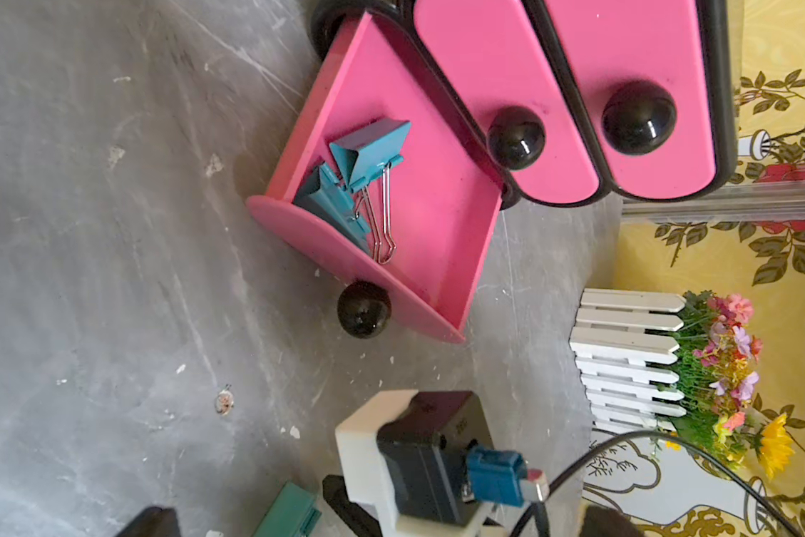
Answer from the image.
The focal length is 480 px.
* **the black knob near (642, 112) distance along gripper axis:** 15.4 cm
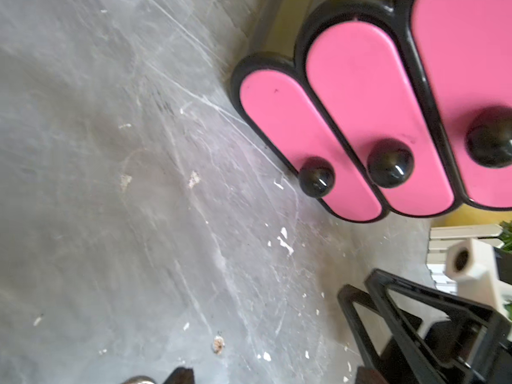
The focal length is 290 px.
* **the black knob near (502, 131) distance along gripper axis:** 8.9 cm
